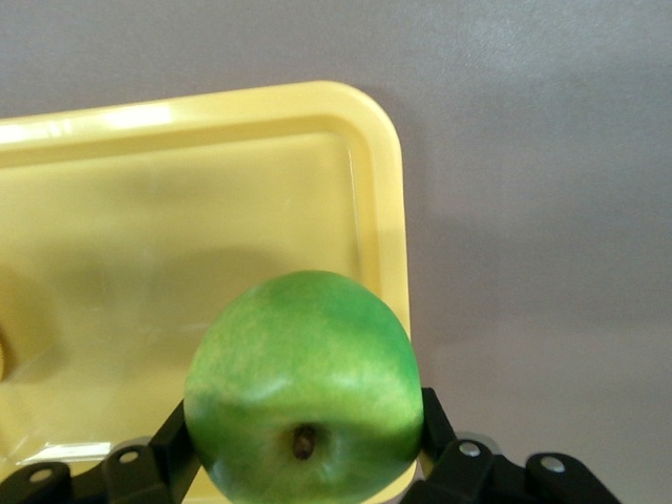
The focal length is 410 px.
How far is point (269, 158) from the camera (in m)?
0.216
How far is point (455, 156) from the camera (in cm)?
21.6
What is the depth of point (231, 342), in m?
0.119
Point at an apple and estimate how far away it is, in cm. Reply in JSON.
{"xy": [303, 390], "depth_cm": 10.9}
